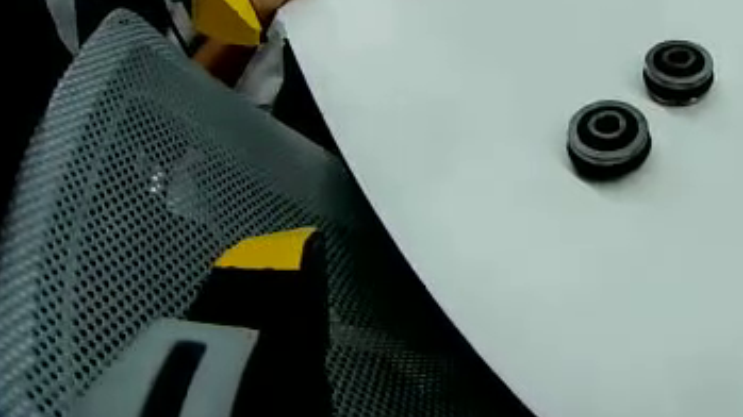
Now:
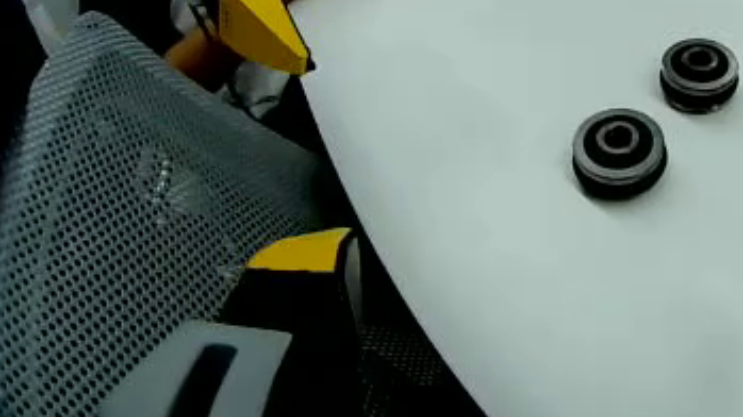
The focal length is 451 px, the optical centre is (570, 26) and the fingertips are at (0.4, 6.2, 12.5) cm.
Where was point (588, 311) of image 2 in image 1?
[584, 278]
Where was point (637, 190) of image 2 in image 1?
[625, 170]
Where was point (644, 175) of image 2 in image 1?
[631, 157]
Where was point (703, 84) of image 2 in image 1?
[682, 78]
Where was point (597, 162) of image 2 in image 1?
[588, 146]
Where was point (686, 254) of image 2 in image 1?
[672, 227]
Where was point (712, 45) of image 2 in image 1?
[690, 46]
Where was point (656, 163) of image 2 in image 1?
[641, 146]
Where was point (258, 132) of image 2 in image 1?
[270, 123]
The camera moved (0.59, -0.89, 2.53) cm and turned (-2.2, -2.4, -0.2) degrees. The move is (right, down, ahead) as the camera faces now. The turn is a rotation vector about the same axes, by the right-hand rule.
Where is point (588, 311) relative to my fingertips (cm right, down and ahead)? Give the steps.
Match in image 1: (584, 278)
Lens distortion: too large to triangulate
Depth by eye ≈ 15.0 cm
Right of the camera ≈ 0.7 cm
Down from the camera ≈ 11.1 cm
From the fingertips = (right, down, depth) - fingertips = (0.7, 11.1, 15.0) - (0.4, 6.2, 12.5) = (0.3, 4.9, 2.5) cm
Would the fingertips close on that exact spot? no
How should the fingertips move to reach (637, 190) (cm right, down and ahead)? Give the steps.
Match in image 1: (625, 170)
Lens distortion: small
Corrected for the turn = (625, 170) rotated by (2.2, 2.4, 0.2) degrees = (643, 152)
Disparity in y = 152 - 190 = -38 px
Pixels from centre = 152 - 26 = 126 px
Depth = (focal length · move down - pixels from centre · move ahead) / disparity = (451 · (-0.89) - 126 · 2.53) / (-38) = (-401.39 - 318.78) / (-38) = -720.17 / (-38) = 19.0 cm
Right of the camera ≈ 3.0 cm
Down from the camera ≈ 7.3 cm
From the fingertips = (right, down, depth) - fingertips = (3.0, 7.3, 19.0) - (0.4, 6.2, 12.5) = (2.6, 1.1, 6.5) cm
Would the fingertips close on that exact spot? no
